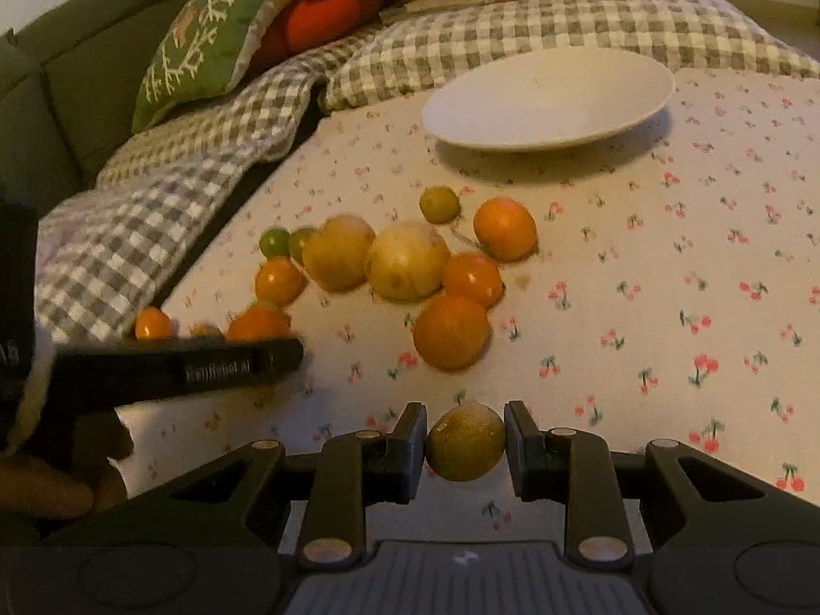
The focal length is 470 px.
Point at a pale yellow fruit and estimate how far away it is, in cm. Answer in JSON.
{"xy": [336, 249], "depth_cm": 28.0}
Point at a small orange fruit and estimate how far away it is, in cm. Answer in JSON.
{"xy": [504, 226], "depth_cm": 26.1}
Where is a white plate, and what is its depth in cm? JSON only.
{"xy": [570, 96], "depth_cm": 39.6}
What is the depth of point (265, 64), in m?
0.618
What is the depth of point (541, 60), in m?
0.415
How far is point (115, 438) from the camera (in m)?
0.152
